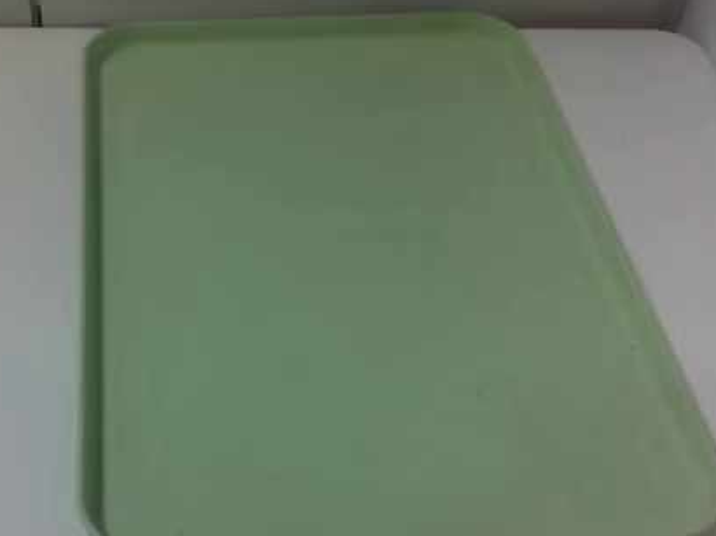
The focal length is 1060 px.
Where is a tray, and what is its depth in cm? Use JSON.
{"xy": [374, 337], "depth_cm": 49.8}
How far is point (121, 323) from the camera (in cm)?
50.1
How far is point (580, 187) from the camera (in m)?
0.562
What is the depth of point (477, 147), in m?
0.585
